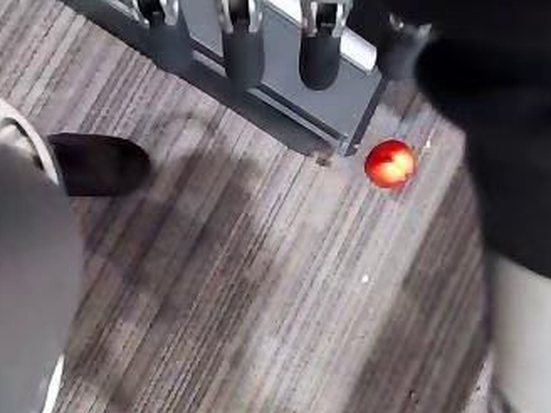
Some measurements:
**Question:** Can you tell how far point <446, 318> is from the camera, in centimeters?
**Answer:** 68.2 centimeters

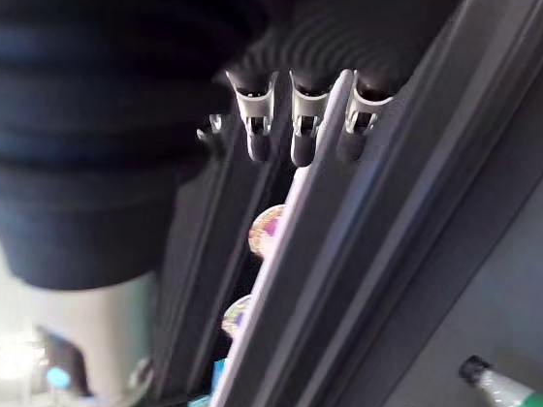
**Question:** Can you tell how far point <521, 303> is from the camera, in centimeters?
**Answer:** 39.7 centimeters

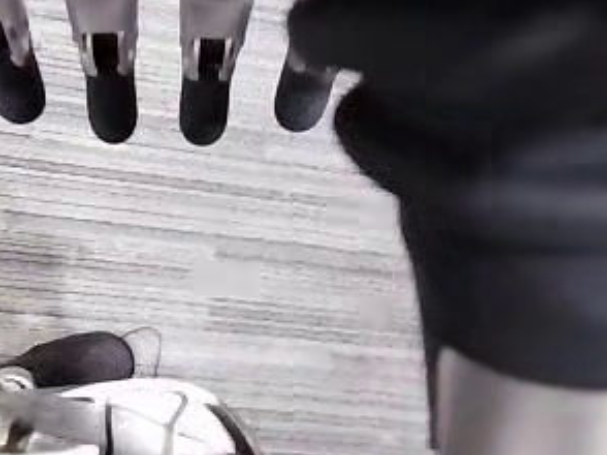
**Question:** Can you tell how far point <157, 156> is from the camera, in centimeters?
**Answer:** 58.8 centimeters

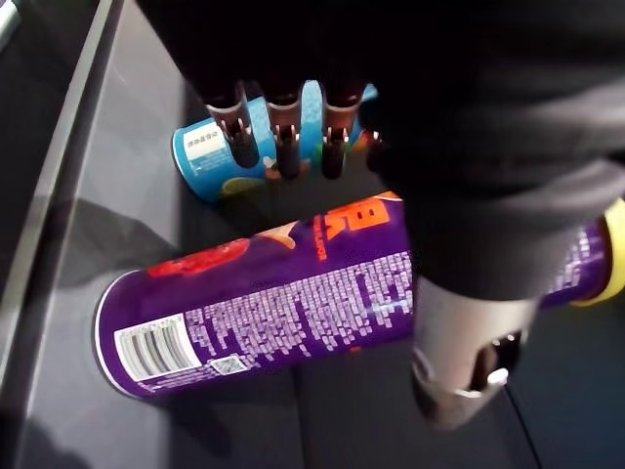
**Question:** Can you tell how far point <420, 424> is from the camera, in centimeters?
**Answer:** 26.5 centimeters

